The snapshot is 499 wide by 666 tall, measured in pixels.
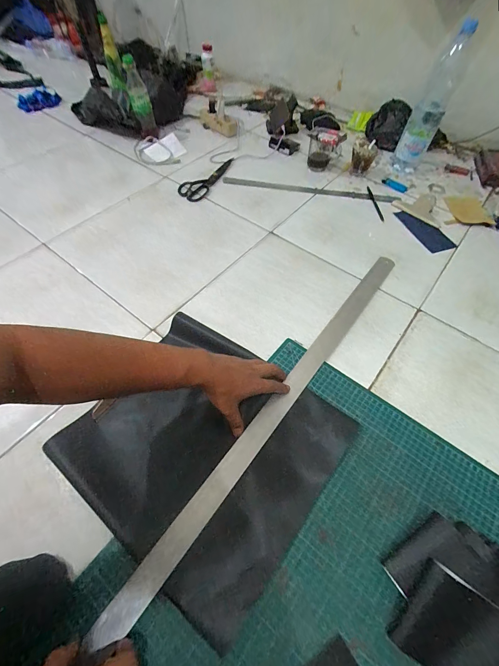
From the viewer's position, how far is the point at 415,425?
19.66 inches

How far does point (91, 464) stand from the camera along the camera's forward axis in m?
0.459

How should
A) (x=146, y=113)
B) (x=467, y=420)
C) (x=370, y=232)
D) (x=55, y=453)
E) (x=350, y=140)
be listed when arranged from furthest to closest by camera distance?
(x=350, y=140) → (x=146, y=113) → (x=370, y=232) → (x=467, y=420) → (x=55, y=453)

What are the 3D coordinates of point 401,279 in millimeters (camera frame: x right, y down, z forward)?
(351, -123, 680)

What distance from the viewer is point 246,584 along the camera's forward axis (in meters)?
0.382

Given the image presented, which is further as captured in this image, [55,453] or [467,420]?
[467,420]

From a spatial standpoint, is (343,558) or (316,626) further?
(343,558)

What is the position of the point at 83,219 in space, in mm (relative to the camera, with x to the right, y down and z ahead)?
(-441, -301, 786)

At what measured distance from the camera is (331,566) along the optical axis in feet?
1.291

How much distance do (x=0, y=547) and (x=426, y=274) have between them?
0.911m

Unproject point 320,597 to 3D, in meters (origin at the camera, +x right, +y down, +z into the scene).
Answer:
(0.090, 0.335, 0.375)

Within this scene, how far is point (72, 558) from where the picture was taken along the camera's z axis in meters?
0.394

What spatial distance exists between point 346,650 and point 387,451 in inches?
9.79

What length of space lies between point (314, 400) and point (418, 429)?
0.176 m

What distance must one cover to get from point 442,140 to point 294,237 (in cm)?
73.3

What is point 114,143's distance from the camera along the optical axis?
0.941 meters

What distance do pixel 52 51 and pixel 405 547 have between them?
5.783ft

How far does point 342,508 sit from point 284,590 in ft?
0.420

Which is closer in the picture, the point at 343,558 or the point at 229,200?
the point at 343,558

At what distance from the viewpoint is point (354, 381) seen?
54.2 cm

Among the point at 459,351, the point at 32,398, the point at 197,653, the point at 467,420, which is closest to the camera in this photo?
the point at 32,398

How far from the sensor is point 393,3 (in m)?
0.921

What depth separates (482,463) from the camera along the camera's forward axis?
0.470m
